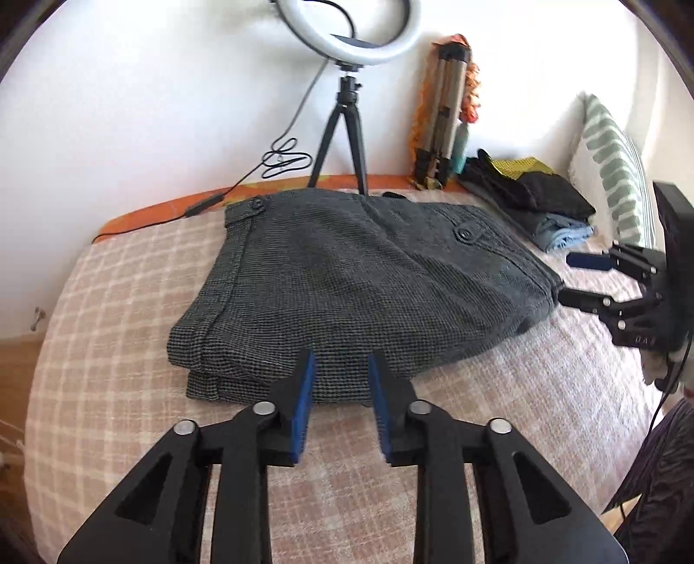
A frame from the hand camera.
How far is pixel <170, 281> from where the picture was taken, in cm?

About 26.0 cm

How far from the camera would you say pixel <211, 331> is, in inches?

About 6.8 in

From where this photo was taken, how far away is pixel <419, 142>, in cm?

About 43.7 cm

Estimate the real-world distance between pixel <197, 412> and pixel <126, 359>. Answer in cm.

About 10.2 cm

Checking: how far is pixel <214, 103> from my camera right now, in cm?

About 31.1 cm

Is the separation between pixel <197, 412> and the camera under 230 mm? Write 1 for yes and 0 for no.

1

